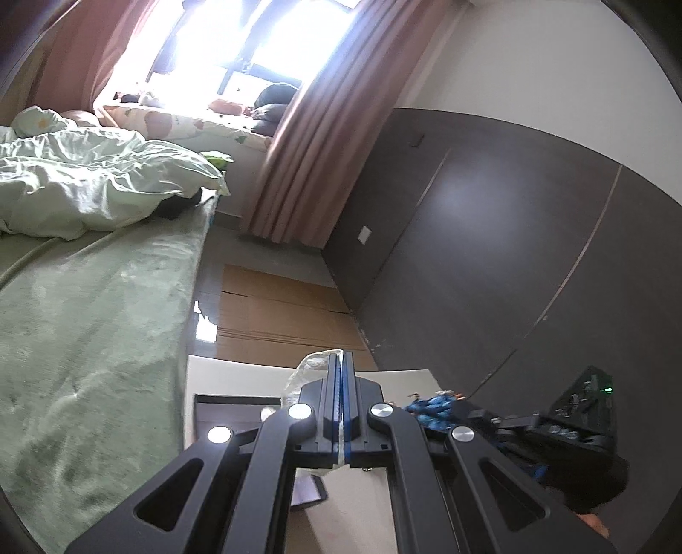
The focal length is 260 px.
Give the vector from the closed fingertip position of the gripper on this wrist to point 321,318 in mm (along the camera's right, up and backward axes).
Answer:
(-97, -94, -1159)

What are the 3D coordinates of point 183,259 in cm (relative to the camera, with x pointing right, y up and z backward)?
(-31.9, 6.6, -46.0)

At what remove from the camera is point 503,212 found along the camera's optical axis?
0.739 meters

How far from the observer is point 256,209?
4.868 feet

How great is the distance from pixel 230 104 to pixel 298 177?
1052 millimetres

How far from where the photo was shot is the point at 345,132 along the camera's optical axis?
4.458ft

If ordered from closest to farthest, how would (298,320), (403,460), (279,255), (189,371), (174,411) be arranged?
(403,460) → (174,411) → (189,371) → (298,320) → (279,255)

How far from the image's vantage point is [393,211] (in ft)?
4.128

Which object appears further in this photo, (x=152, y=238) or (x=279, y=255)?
(x=279, y=255)

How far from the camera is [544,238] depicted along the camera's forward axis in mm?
600

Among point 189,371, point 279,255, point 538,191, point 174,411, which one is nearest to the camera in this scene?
point 174,411

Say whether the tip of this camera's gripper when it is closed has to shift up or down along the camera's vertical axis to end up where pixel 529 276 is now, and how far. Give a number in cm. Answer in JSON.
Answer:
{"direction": "up", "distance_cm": 8.1}

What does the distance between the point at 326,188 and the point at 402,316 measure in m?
0.955

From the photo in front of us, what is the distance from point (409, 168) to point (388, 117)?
1.792ft

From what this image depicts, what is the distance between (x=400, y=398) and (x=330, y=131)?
4.728ft

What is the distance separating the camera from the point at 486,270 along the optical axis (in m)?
0.780

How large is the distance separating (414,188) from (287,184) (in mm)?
731

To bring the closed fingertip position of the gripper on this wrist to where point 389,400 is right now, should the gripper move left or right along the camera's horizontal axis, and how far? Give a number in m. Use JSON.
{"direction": "right", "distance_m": 0.078}

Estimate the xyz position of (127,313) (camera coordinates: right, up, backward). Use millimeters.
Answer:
(-307, -31, -282)

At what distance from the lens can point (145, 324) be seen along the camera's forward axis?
29.0 cm

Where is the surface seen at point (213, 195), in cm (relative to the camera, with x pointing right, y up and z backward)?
(-45.2, 33.9, -80.5)

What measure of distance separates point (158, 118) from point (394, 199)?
147.7 centimetres

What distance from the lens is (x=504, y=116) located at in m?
0.731

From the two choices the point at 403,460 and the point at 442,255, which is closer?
the point at 403,460

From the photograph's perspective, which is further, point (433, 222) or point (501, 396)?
point (433, 222)

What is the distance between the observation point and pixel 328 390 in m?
0.095

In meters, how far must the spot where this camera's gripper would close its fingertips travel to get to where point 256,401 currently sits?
0.154
